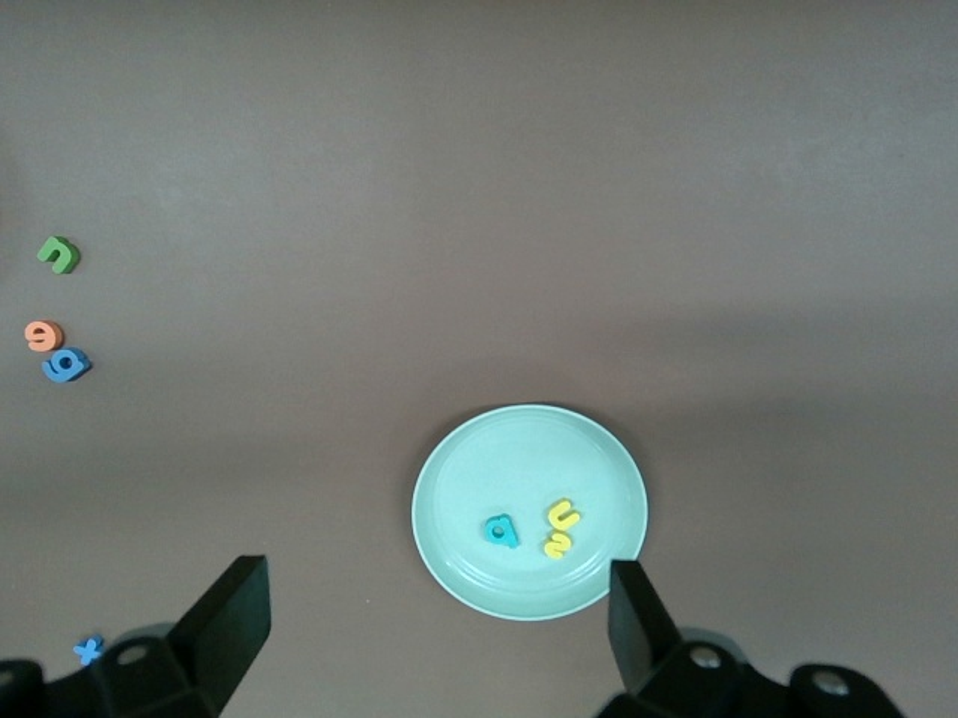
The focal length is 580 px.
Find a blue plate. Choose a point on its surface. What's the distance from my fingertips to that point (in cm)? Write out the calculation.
Where the fingertips would meet: at (444, 572), depth ≈ 16.4 cm
Blue plate: at (517, 459), depth ≈ 49.7 cm
Forward = object depth − fingertip depth = 49.7 − 16.4 = 33.3 cm
Right of the fingertips ≈ 4.0 cm
Down from the fingertips ≈ 2.5 cm
Distance = √(forward² + right² + down²) = √(33.3² + 4.0² + 2.5²) = 33.6 cm
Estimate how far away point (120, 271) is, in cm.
47.4
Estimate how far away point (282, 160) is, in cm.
45.2
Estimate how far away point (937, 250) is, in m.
0.456
